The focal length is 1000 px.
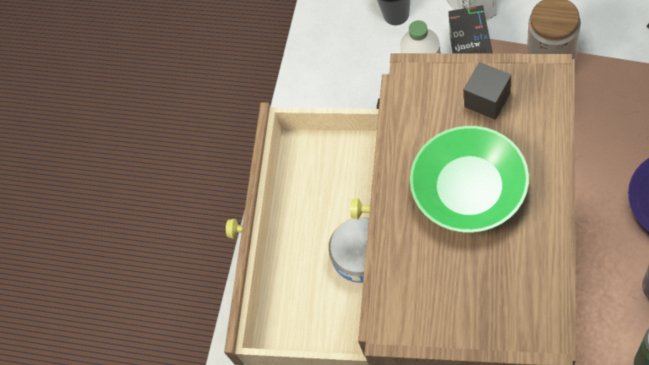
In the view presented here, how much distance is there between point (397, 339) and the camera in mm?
1148

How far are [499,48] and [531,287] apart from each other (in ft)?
2.38

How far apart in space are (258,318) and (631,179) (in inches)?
26.20

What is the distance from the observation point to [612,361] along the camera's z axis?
1511 mm

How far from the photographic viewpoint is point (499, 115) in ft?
4.11

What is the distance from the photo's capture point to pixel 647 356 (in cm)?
140.0

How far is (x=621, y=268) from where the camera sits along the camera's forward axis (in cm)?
157.1

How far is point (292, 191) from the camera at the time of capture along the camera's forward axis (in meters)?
1.43

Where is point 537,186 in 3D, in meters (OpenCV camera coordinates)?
(0.256, 0.005, 1.204)

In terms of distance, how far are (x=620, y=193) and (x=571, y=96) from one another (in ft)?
1.42

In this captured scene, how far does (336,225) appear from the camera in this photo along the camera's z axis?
1.40 meters

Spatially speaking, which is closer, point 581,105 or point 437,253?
point 437,253

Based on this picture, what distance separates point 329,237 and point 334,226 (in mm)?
19

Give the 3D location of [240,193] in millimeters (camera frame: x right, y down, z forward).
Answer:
(-227, 31, 2722)

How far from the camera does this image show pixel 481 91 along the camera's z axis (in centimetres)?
122.1

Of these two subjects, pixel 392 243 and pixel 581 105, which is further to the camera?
pixel 581 105
